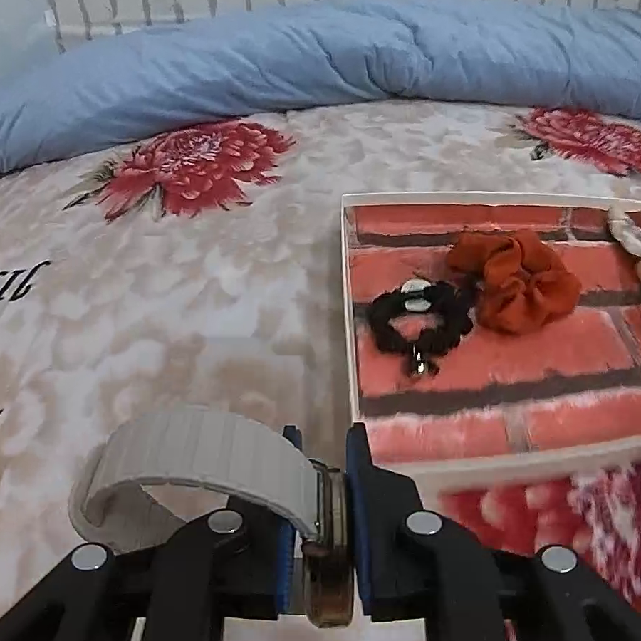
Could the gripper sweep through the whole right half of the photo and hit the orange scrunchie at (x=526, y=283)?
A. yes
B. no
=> A. yes
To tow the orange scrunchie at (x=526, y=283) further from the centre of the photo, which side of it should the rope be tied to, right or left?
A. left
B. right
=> B. right
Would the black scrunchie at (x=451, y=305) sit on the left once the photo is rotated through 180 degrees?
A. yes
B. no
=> A. yes
